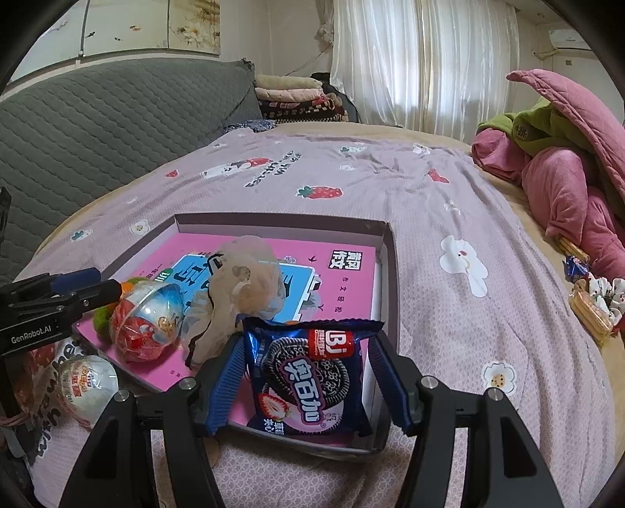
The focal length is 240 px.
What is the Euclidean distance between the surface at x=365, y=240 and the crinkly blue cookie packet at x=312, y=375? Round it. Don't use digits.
nineteen centimetres
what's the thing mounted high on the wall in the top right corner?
It's a white wall-mounted air conditioner.
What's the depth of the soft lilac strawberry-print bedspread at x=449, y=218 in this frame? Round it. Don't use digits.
thirty-one centimetres
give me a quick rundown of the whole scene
A two-fingered gripper is holding a cookie packet over a shallow box on a bed, with egg-shaped toys and a gauzy scrunched item nearby. Folded bedding is stacked at the back and a pink quilt is bunched up on the right. Pale curtains cover a bright window behind the bed.
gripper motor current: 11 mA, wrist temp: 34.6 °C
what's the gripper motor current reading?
The gripper motor current is 11 mA.
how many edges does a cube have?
12 edges
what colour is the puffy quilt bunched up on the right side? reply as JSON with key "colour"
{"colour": "pink"}
